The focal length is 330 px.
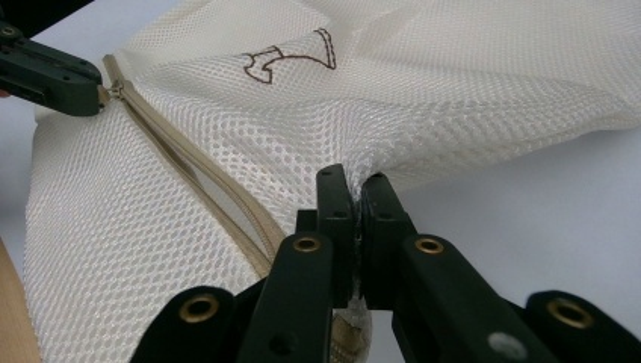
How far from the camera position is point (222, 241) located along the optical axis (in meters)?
0.120

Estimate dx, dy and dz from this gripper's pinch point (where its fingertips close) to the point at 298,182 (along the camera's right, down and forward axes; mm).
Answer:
(-17, -6, 9)

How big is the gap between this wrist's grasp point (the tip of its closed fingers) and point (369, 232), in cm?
3.2

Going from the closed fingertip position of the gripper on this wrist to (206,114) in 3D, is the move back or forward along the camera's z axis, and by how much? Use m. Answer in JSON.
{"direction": "forward", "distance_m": 0.046}

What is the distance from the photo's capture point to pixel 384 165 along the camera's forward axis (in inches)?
4.48

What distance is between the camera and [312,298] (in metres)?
0.056

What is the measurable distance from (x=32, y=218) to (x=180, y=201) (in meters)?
0.098

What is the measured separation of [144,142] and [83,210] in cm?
4.4

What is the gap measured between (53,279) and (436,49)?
28.5 centimetres

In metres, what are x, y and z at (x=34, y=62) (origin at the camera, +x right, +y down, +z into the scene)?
(-0.144, -0.060, 0.164)

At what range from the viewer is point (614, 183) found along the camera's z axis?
7.33 inches

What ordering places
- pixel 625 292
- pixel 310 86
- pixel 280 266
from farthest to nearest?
pixel 310 86, pixel 625 292, pixel 280 266

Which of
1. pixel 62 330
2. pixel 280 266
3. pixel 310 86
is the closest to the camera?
pixel 280 266

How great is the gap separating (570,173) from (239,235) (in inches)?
7.62

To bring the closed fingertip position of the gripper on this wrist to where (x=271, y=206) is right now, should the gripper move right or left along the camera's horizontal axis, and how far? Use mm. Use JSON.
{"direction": "left", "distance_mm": 27}

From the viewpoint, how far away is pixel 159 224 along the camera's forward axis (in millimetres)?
136

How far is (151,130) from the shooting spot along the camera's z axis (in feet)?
0.574

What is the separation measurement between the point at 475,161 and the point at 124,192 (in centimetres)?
16.3

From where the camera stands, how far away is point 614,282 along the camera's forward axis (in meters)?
0.162

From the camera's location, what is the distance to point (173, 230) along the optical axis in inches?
5.16

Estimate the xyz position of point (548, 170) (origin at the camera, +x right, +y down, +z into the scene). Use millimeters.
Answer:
(137, -7, 196)

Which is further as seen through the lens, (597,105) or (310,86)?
(310,86)

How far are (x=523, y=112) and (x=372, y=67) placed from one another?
14.7cm

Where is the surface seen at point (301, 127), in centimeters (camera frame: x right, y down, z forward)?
(-0.8, -2.4, 14.9)

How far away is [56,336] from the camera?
0.370 ft

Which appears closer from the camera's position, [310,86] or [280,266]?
[280,266]
